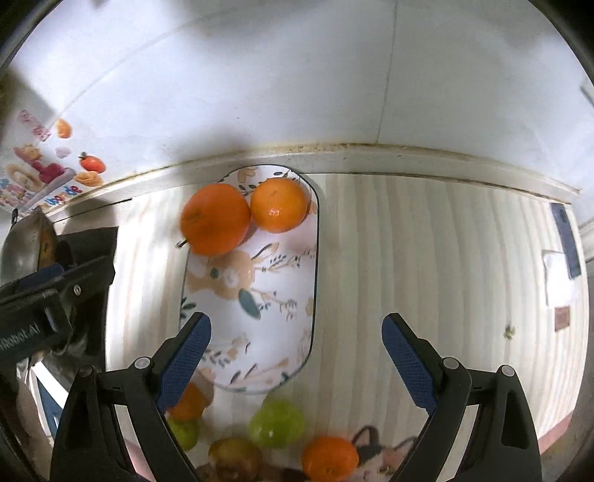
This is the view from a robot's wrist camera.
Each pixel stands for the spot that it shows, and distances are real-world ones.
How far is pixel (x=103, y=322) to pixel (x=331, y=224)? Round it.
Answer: Approx. 41 cm
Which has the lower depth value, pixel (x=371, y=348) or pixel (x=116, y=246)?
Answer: Pixel (x=371, y=348)
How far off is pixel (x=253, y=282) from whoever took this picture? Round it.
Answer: Approx. 26 cm
